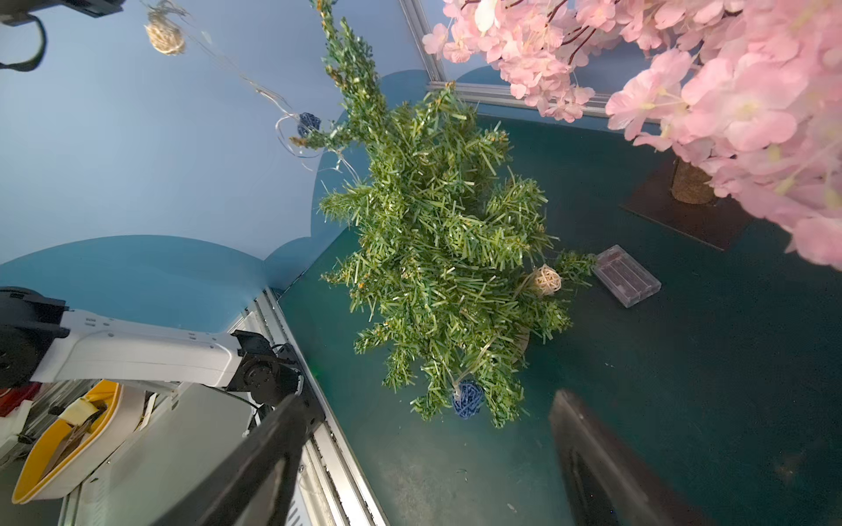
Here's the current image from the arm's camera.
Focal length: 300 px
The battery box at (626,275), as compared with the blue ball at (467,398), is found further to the right in the image.
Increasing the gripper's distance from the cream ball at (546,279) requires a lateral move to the left.
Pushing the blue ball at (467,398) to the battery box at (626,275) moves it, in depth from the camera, farther
